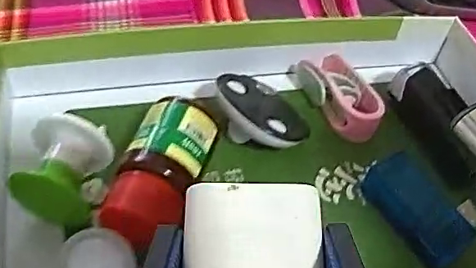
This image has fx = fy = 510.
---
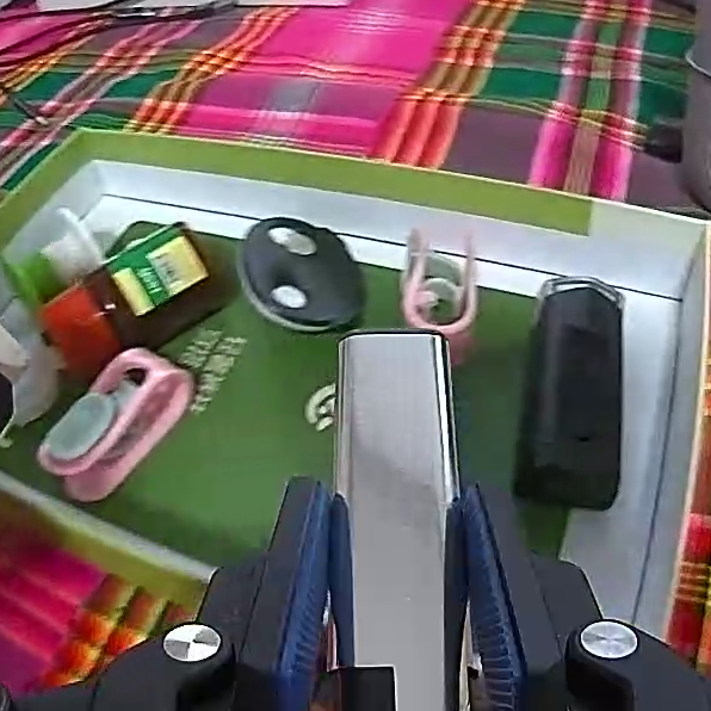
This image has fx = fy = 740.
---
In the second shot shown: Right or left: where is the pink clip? left
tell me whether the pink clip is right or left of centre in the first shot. right
